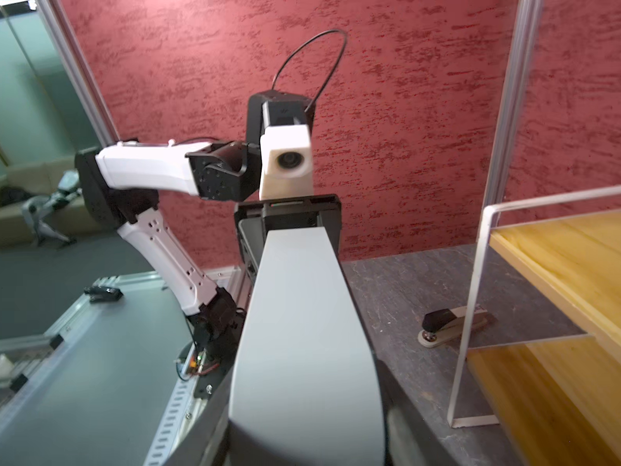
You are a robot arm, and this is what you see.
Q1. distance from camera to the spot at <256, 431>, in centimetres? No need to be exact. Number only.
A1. 7

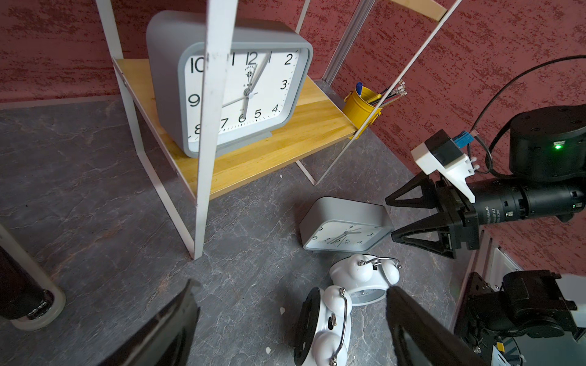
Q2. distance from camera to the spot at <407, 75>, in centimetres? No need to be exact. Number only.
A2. 67

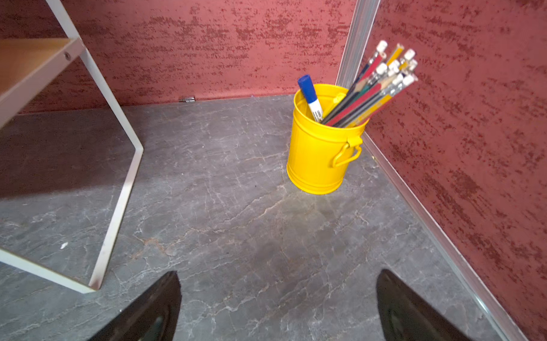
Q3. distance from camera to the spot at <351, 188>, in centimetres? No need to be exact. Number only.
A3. 31

